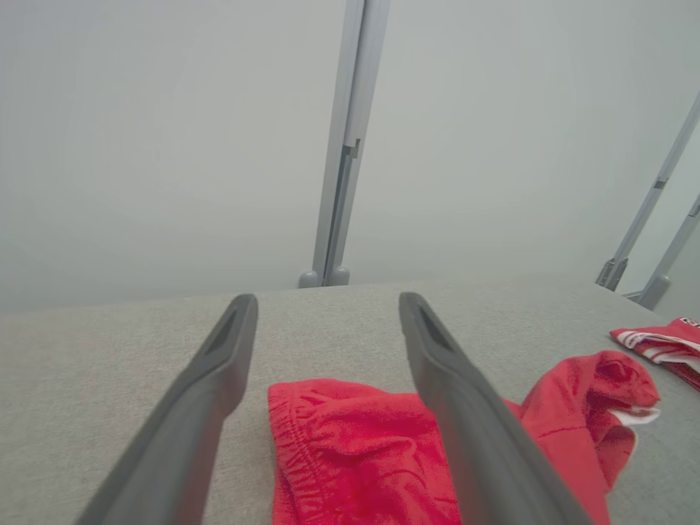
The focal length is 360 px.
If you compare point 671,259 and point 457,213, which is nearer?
point 457,213

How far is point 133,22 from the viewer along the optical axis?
434 millimetres

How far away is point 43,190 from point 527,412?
626 millimetres

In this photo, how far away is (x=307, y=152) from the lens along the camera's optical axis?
24.39 inches

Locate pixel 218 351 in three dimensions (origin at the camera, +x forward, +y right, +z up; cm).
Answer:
(8.2, -3.0, -2.1)

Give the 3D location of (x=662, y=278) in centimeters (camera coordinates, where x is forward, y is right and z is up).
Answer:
(104.5, 89.5, -4.5)

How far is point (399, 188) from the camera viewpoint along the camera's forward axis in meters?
0.74

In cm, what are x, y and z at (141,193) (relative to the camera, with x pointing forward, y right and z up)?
(53.4, -31.9, 10.5)

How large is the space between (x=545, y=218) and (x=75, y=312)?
1.01m

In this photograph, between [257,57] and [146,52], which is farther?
[257,57]

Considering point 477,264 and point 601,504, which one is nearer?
point 601,504

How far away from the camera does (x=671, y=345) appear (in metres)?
0.38

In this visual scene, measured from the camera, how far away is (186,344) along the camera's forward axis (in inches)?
11.75

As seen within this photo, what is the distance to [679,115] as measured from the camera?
0.96m

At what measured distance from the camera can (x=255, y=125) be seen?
0.56m

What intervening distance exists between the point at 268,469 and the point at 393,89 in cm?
61.9

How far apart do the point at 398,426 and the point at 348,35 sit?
0.57m

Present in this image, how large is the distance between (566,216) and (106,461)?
3.567 ft

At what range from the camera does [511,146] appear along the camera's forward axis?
2.620 ft

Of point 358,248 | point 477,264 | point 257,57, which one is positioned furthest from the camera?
point 477,264

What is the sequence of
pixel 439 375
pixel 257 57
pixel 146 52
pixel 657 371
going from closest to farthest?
pixel 439 375 < pixel 657 371 < pixel 146 52 < pixel 257 57

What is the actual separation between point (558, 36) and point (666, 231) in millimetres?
704

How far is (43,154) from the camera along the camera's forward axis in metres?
0.46
